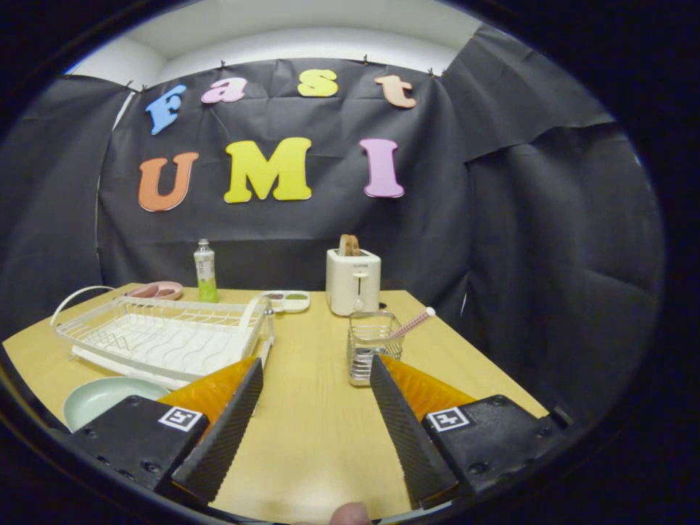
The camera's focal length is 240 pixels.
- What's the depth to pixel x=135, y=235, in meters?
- 0.697 meters.
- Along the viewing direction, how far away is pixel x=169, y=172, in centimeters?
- 70.5 centimeters.
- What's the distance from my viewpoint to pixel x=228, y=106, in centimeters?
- 71.5 centimeters.
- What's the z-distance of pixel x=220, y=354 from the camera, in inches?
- 12.6 inches.
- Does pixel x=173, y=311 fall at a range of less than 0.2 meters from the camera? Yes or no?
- No.
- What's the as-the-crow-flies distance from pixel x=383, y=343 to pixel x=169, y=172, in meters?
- 1.066 meters.
